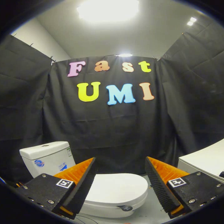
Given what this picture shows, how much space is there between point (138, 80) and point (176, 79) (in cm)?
58.0

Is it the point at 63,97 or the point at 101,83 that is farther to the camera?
the point at 101,83

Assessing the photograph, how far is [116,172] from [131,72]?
5.420 feet

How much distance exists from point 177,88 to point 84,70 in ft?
4.573

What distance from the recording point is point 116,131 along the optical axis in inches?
47.29

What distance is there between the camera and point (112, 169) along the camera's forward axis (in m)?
1.048

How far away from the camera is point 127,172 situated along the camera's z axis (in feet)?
3.417

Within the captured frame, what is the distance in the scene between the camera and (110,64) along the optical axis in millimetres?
1558

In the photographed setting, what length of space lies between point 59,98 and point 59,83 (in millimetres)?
302

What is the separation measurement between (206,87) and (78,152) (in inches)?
62.03

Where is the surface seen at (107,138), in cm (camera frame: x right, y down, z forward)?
(-5.4, 36.3, 116.8)

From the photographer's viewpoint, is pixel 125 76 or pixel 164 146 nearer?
pixel 164 146

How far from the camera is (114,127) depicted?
48.00 inches

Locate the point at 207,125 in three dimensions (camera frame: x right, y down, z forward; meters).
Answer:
(0.838, 0.127, 0.591)

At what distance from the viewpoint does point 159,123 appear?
4.138 ft

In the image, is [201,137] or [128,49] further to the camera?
[128,49]

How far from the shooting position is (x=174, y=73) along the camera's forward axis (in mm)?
1085

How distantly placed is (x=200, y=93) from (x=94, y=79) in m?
1.390

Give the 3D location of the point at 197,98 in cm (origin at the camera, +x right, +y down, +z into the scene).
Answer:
(82.9, -16.8, 73.6)

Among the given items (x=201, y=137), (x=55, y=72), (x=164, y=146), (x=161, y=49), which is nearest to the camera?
(x=201, y=137)

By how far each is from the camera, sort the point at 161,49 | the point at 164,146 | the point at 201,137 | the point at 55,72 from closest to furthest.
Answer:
the point at 201,137, the point at 164,146, the point at 55,72, the point at 161,49

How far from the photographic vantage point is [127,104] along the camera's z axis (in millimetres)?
1324

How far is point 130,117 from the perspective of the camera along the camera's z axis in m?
1.270
